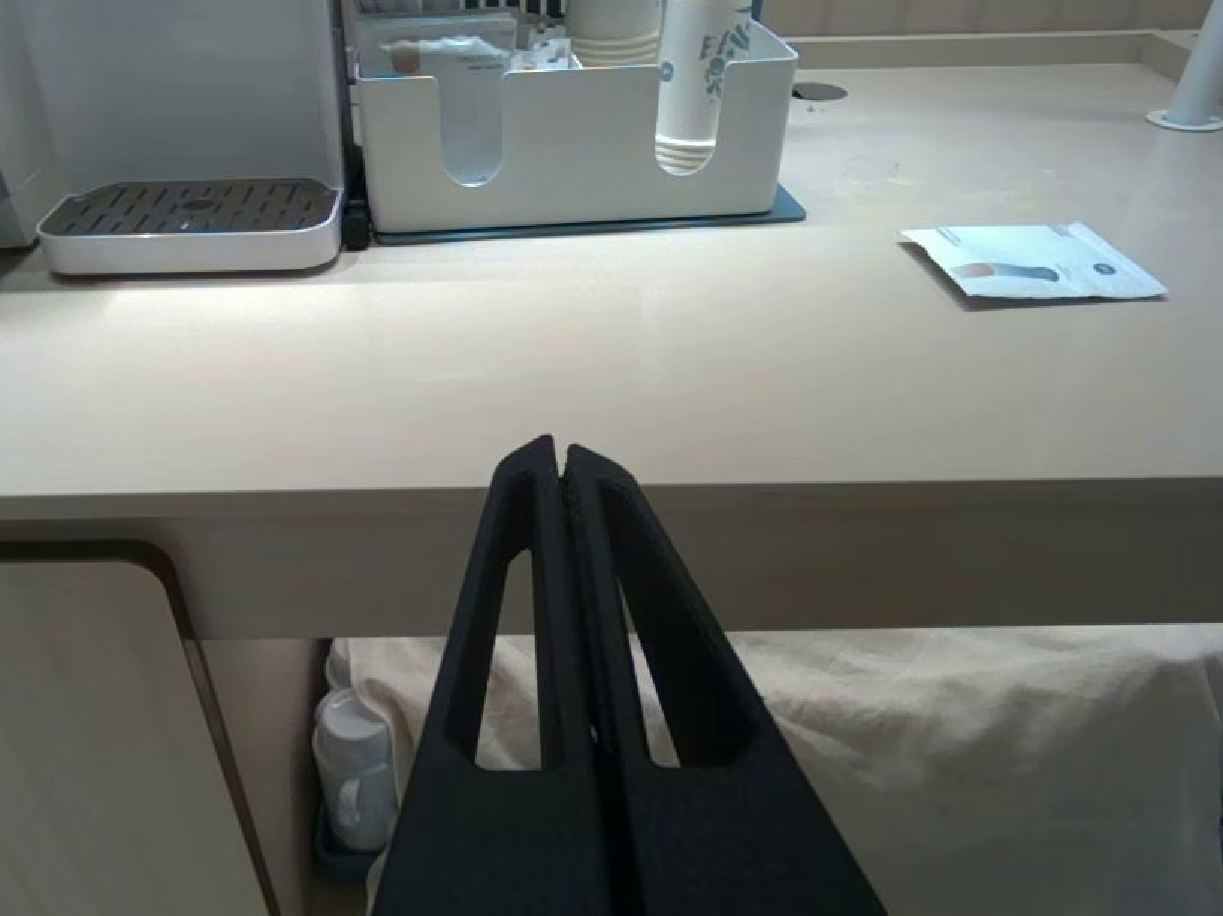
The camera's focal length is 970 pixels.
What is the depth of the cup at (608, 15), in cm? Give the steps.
Actual size ≈ 6.6 cm
Endpoints: (565, 15), (661, 15)
Size in pixels = 661 − 565 = 96 px
Depth = focal length × actual size / size in pixels = 970 × 6.6 / 96 = 66.7 cm
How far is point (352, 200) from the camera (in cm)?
66.8
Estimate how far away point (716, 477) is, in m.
0.442
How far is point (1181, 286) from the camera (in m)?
0.577
